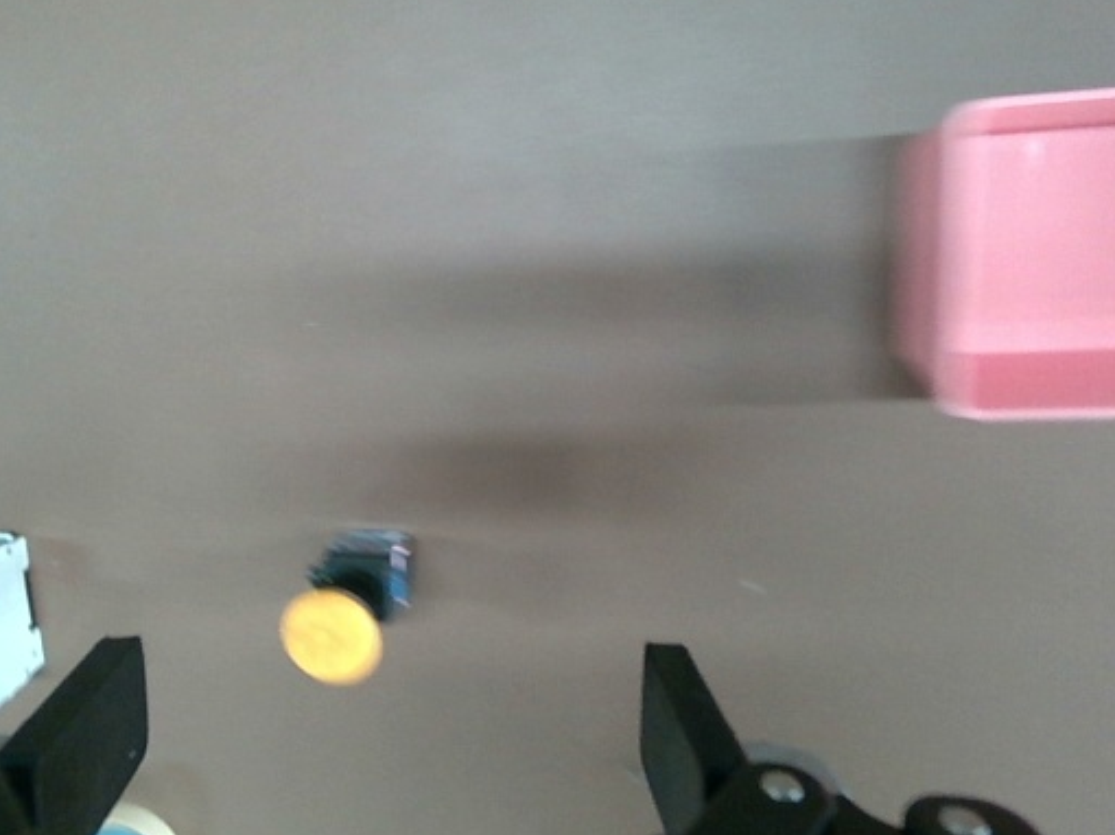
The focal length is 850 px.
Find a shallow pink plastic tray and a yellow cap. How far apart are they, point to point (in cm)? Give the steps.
Shallow pink plastic tray: at (1024, 283), depth ≈ 34.7 cm
Yellow cap: at (333, 639), depth ≈ 33.5 cm
Offset in the image plane ≈ 31.7 cm
Depth offset = 34.7 - 33.5 = 1.2 cm
Distance = sqrt(offset in the image plane^2 + depth offset^2) = sqrt(31.7^2 + 1.2^2) = 31.7 cm
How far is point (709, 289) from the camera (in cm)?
36.6
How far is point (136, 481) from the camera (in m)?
0.422
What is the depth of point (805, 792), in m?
0.103
